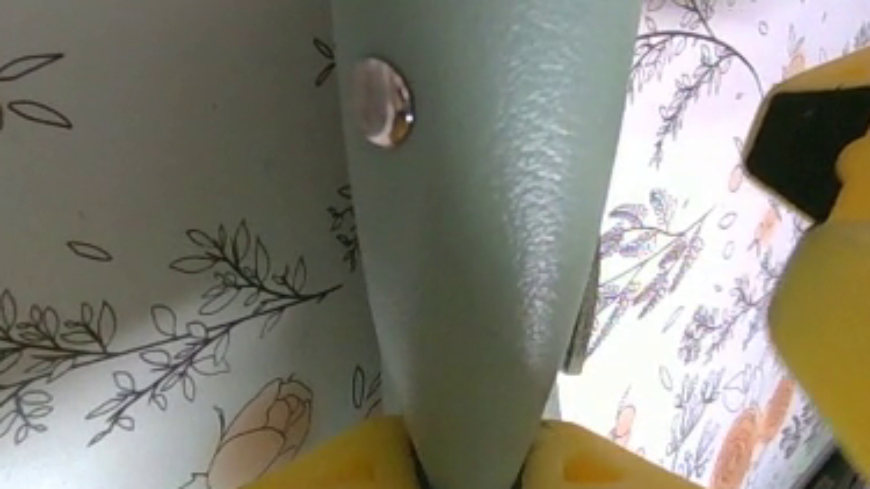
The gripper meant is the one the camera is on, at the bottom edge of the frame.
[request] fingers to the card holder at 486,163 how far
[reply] 0.043 meters
